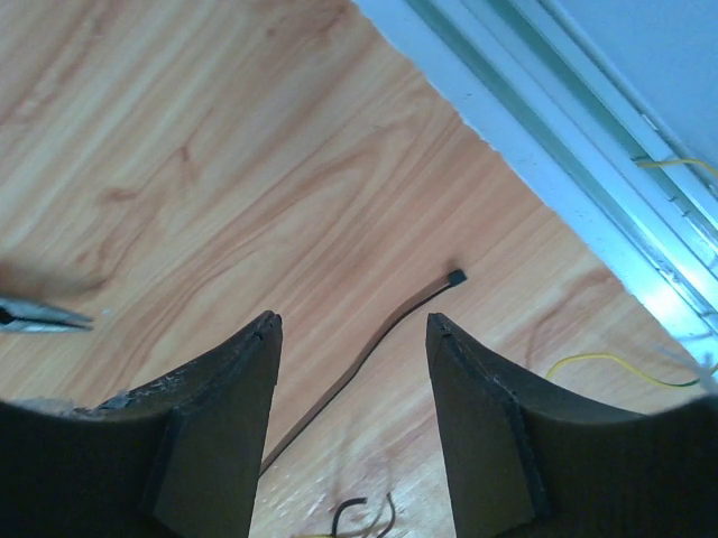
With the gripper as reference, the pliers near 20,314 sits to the left.
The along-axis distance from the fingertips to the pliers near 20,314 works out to 0.03 metres.
